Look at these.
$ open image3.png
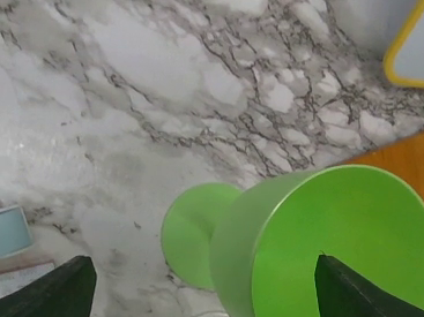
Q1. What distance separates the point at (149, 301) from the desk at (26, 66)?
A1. 169 mm

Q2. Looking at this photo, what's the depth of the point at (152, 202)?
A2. 306 mm

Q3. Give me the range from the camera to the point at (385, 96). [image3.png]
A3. 372 mm

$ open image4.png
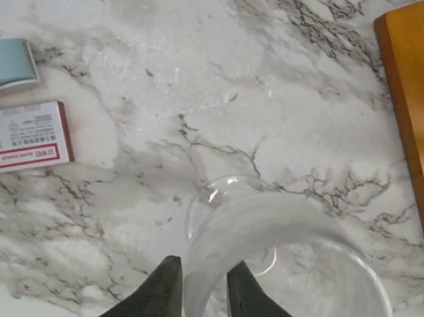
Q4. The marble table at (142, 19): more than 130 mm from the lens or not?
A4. Yes

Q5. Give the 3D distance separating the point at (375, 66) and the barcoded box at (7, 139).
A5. 235 mm

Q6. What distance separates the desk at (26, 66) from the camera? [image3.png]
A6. 288 mm

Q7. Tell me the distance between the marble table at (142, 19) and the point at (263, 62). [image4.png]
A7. 79 mm

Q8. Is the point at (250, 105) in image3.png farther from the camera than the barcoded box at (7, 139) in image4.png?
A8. Yes

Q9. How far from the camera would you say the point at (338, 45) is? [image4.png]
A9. 298 mm

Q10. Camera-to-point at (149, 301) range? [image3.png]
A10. 299 mm

